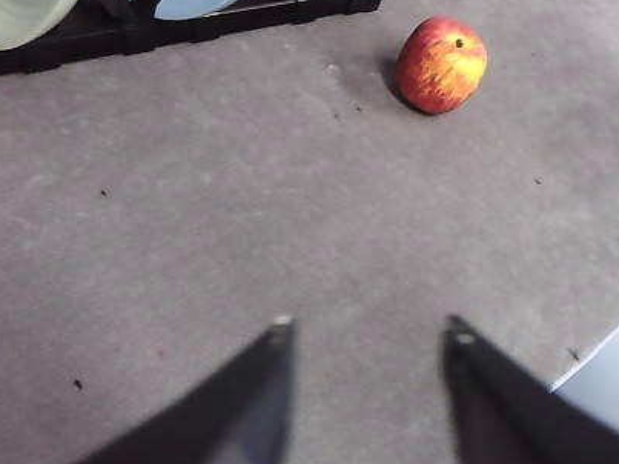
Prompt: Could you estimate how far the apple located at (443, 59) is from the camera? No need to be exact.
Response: 21 inches

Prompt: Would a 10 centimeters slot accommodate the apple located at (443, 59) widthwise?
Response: yes

